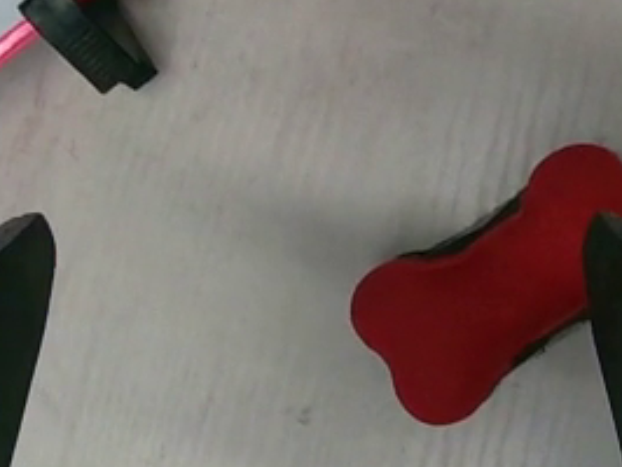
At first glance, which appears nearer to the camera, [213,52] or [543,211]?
[543,211]

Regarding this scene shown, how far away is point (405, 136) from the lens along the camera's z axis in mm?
236

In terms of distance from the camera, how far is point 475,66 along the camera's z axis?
229 mm

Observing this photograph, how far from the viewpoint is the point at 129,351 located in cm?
26.1

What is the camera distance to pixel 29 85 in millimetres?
267

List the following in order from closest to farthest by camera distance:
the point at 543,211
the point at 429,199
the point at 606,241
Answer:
the point at 606,241 < the point at 543,211 < the point at 429,199

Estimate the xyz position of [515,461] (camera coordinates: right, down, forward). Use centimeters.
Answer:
(5.0, 5.6, 23.1)

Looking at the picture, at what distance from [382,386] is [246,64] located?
9.2 cm

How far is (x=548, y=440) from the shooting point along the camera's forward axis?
22.8cm

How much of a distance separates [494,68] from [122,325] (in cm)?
12.5

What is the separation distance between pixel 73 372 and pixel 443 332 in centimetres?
11.4

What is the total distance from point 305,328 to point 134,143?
7.0 centimetres

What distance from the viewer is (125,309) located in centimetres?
26.1

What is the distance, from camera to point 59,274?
0.877 ft

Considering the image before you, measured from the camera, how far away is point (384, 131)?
237 millimetres

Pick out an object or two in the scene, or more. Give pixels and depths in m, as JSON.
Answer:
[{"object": "small red bone-shaped eraser", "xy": [496, 288], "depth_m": 0.206}]

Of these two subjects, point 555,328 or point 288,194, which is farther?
point 288,194

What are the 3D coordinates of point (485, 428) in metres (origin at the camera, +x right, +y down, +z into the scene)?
(0.043, 0.048, 0.233)
